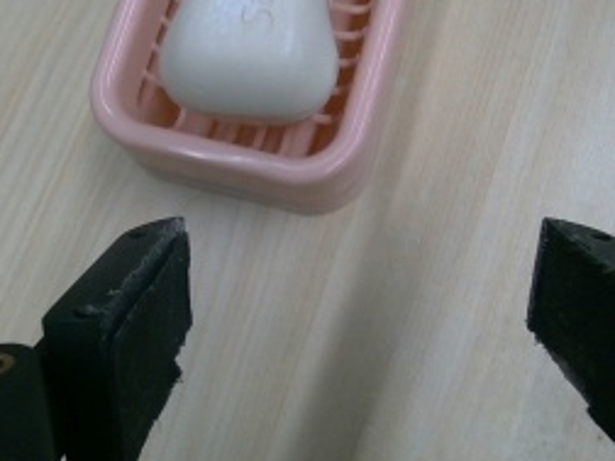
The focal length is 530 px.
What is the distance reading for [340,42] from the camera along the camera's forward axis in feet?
0.564

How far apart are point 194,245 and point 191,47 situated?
0.066 m

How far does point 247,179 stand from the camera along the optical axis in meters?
0.157

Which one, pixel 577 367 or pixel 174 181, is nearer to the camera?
pixel 577 367

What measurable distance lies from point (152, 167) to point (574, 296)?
0.437 feet

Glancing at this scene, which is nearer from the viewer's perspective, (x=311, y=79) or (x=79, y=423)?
(x=79, y=423)

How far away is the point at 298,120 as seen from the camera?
0.149 m

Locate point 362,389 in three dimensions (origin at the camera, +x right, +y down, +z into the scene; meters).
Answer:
(0.017, 0.049, 0.166)

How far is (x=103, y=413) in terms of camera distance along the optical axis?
0.229 feet

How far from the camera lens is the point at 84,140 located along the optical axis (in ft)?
0.623

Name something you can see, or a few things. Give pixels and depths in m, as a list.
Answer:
- pink ribbed plastic soap dish (286, 167): 0.148 m

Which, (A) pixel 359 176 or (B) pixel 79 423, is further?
(A) pixel 359 176

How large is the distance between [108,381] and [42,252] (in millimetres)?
133

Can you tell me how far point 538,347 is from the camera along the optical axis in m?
0.163

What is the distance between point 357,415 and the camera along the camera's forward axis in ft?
0.540

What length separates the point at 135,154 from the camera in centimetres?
16.6

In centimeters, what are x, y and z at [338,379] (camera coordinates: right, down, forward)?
(1.0, 4.7, 16.7)

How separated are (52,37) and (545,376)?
20.9 centimetres
